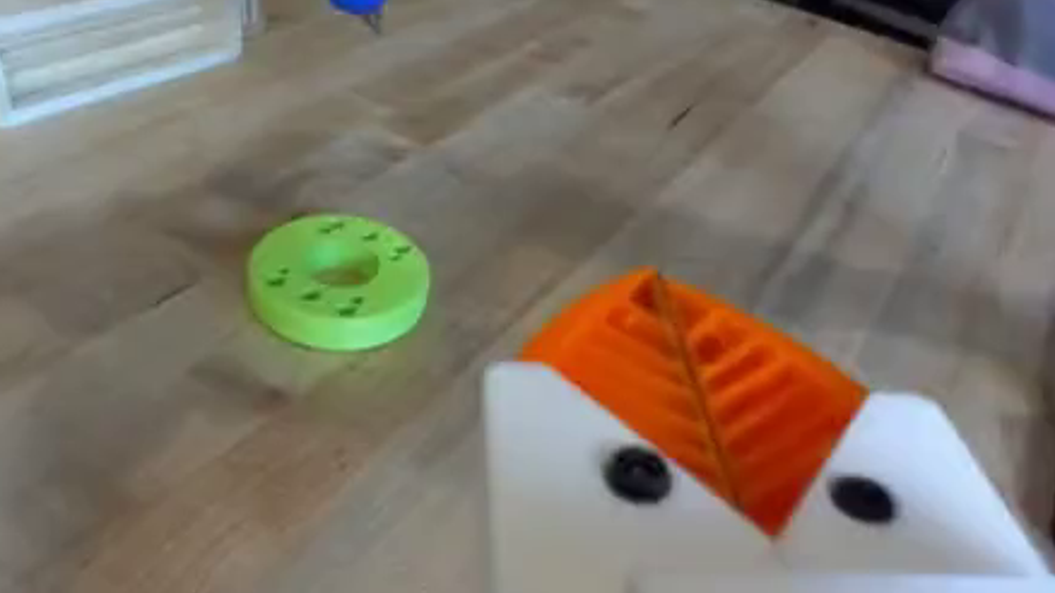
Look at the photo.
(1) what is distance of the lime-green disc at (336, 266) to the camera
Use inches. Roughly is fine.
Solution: about 18 in
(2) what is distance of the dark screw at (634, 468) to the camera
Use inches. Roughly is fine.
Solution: about 4 in
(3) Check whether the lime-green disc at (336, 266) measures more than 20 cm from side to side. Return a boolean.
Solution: false
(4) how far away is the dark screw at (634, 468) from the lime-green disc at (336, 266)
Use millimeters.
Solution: about 351 mm
